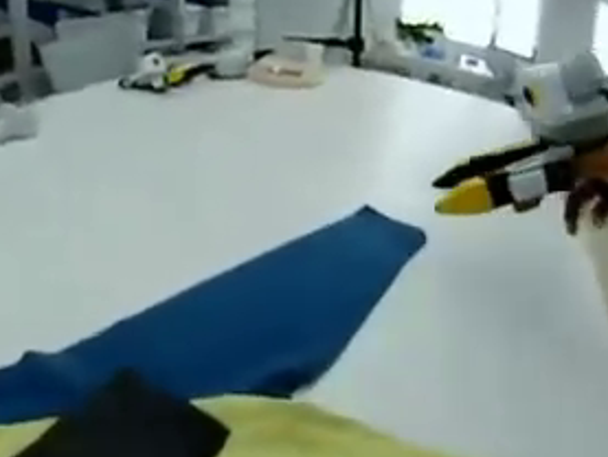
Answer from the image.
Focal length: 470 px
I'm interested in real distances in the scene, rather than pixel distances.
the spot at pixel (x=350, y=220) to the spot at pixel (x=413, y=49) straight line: 337.7 centimeters
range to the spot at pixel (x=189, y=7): 350.6 centimeters
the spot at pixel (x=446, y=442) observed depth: 25.7 centimeters
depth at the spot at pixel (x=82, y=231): 43.4 centimeters
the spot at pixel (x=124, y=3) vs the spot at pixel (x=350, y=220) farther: the spot at pixel (x=124, y=3)
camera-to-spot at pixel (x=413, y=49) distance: 344.9 centimeters
